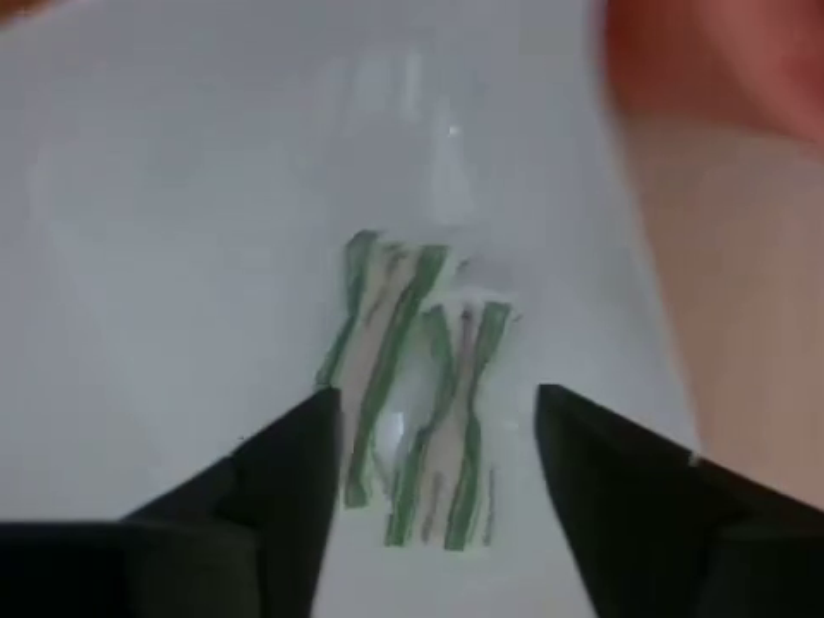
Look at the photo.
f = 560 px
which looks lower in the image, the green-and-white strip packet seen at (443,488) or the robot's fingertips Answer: the green-and-white strip packet seen at (443,488)
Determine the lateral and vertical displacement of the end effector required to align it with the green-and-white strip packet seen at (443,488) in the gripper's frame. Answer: right by 0.8 centimetres, then down by 5.4 centimetres
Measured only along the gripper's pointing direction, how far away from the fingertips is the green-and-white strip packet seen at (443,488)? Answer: 4.4 centimetres
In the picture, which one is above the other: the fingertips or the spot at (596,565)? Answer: the fingertips
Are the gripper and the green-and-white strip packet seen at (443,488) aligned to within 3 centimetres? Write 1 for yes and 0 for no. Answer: 0
